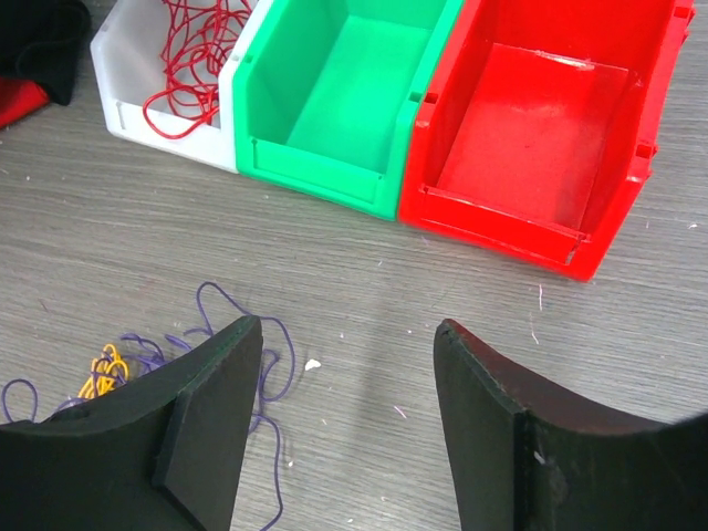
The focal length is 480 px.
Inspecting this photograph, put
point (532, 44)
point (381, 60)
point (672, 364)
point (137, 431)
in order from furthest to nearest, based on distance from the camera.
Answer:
point (381, 60)
point (532, 44)
point (672, 364)
point (137, 431)

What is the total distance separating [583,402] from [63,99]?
485 mm

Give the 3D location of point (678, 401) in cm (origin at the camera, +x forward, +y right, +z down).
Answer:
(27.1, 18.6, 7.8)

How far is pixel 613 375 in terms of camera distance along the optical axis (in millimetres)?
281

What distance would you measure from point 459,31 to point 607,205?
13.1cm

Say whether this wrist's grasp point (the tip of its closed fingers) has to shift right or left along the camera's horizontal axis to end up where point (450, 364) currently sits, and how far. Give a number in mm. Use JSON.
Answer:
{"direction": "right", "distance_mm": 28}

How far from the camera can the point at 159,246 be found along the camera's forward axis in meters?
0.37

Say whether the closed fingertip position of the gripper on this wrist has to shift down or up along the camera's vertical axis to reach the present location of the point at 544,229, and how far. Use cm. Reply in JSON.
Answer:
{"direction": "up", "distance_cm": 4.0}

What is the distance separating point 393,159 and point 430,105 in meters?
0.04

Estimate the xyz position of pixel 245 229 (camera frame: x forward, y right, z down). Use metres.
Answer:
(0.358, -0.081, -0.027)

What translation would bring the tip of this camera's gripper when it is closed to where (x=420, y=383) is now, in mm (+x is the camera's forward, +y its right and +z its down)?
(152, 45, 54)

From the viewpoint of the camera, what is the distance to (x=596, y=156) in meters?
0.32

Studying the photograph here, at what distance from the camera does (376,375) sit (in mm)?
308

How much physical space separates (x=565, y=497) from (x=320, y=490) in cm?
26.2

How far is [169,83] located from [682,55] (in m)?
0.39

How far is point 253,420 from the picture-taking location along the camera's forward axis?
31.3cm

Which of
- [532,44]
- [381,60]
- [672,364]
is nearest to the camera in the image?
[672,364]

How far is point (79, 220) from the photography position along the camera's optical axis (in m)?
0.39

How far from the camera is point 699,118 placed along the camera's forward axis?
0.32m

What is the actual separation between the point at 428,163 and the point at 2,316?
351 millimetres

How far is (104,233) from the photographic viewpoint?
381mm

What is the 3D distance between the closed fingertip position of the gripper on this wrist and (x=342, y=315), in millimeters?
175

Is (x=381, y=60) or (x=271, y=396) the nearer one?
(x=271, y=396)

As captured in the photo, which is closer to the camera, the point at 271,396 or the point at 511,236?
the point at 511,236

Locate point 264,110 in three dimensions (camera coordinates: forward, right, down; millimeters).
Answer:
(328, -61, -106)

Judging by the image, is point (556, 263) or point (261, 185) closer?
point (556, 263)

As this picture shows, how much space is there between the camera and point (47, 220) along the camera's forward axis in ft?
1.30
